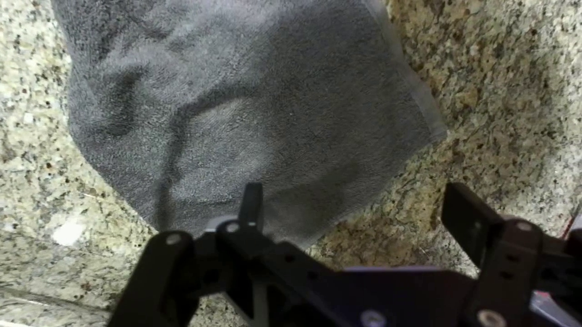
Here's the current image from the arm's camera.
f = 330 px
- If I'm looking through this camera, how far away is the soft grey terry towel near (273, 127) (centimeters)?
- It's roughly 31.3cm from the lens.
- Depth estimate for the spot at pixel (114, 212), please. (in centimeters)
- Somewhere near 34.9cm.
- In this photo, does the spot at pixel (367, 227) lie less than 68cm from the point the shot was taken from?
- yes
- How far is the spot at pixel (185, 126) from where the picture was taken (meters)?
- I'd say 0.312m.
